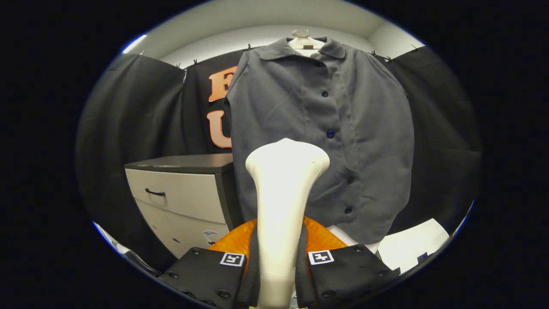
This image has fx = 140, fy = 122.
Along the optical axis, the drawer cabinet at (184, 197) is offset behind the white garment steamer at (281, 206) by 6.7 in.
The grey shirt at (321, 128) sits 9.7 in from the camera.
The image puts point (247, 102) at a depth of 10.5 in.
